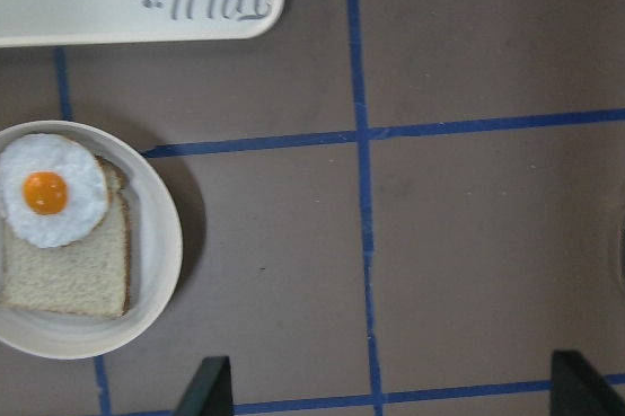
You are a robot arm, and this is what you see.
The end effector points straight at the fried egg located at (49,182) after shifting 24 cm left and 3 cm up.
The side offset from the fingertips to the plate located at (46,334) works out to 26 cm left.
In the pointing direction, the distance still to close between the jaws and the plate located at (46,334) is 25 cm.
The camera's distance to the fried egg located at (49,182) comes out to 39 cm.
